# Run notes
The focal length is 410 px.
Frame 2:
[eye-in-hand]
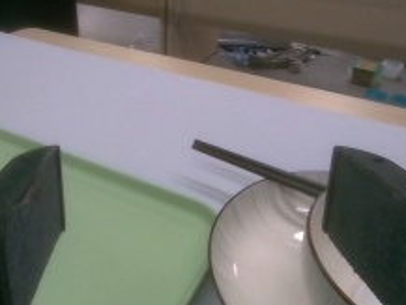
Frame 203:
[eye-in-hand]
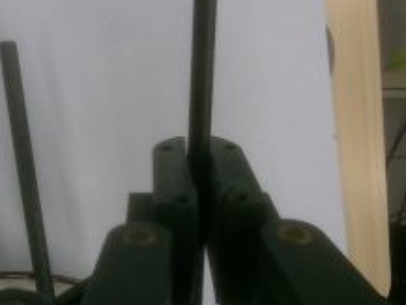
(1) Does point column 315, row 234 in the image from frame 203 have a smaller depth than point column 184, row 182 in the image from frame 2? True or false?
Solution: true
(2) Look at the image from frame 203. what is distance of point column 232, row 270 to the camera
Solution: 7.9 centimeters
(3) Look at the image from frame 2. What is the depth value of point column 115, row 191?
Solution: 33.3 centimeters
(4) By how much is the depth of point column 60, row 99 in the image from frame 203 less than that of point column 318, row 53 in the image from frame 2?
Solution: 229.2 centimeters
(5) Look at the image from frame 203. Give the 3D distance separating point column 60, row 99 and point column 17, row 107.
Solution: 1.7 centimeters
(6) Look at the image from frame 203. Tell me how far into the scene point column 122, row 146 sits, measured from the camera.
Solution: 16.7 centimeters
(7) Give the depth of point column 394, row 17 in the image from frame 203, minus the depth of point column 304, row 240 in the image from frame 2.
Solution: 130.9 centimeters
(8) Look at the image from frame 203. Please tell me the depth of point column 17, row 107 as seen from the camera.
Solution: 13.4 centimeters
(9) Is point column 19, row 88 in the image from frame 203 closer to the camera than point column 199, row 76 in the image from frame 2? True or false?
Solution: true
